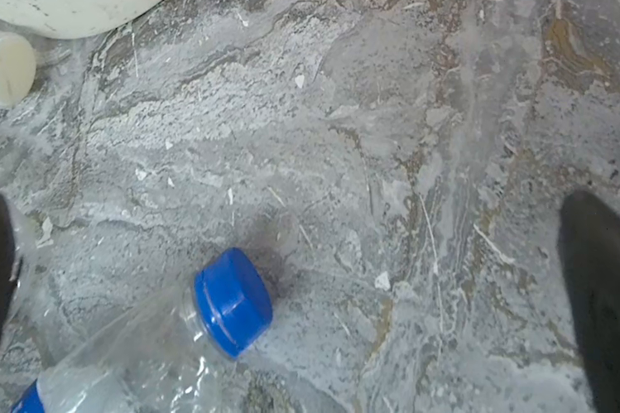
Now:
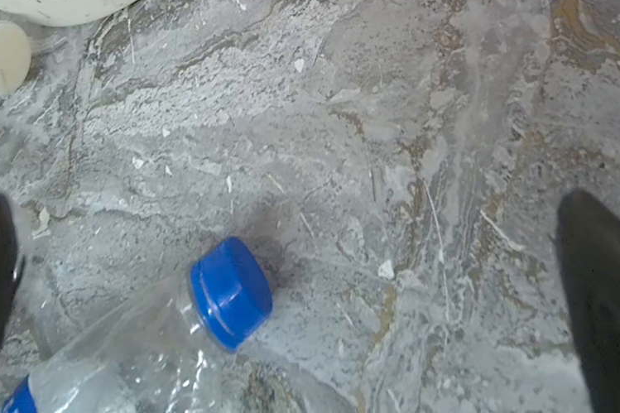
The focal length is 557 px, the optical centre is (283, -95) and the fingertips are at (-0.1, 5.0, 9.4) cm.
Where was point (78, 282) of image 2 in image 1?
[80, 291]
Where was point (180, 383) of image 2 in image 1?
[182, 390]
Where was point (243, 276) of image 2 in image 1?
[245, 285]
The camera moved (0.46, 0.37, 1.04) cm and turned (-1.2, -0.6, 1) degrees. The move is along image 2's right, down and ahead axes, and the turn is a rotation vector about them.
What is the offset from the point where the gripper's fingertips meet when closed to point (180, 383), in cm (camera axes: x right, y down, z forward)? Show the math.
Same point in image 1: (182, 390)
Lens distortion: small, but non-square pixels can throw off triangulation
Depth ≈ 21.2 cm
Right of the camera ≈ -3.8 cm
Down from the camera ≈ 17.1 cm
Offset = (right, down, depth) - fingertips = (-3.8, 17.1, 21.2) - (-0.1, 5.0, 9.4) = (-3.7, 12.1, 11.8) cm
Between the fingers? no
